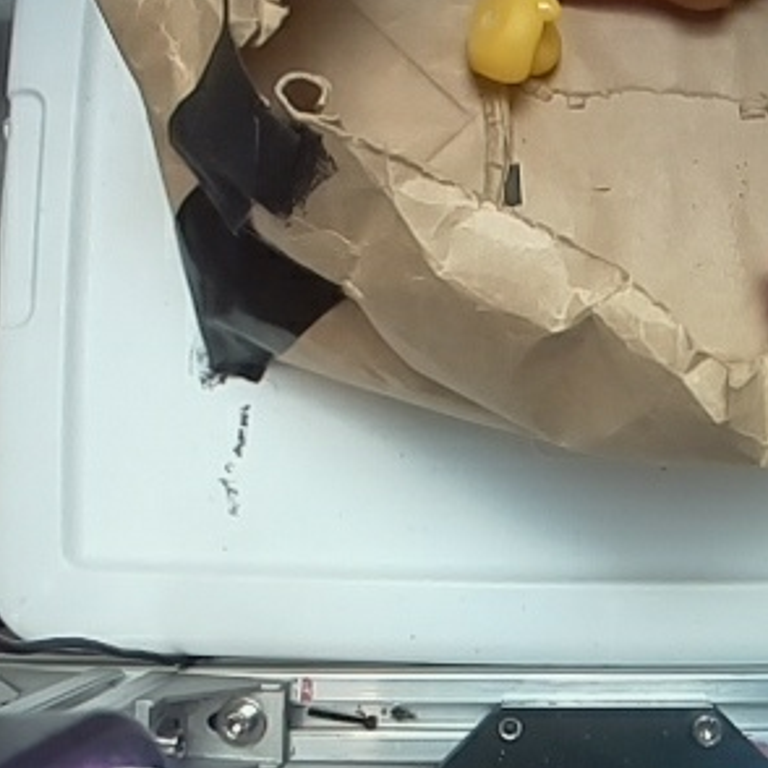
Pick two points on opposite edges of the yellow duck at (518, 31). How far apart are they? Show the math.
Physical size: about 2.8 cm
Edge pixels: (468, 31), (557, 31)
Apparent size = 557 - 468 = 89 px
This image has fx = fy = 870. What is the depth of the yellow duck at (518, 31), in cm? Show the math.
Distance from the camera = focal length * physical size / apparent size = 870 * 2.8 / 89 = 27.4 cm
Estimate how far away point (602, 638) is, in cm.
26.9
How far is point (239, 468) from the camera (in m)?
0.276
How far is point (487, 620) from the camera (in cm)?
27.0
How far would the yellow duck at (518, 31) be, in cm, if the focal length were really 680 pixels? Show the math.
Distance from the camera = focal length * physical size / apparent size = 680 * 2.8 / 89 = 21.4 cm
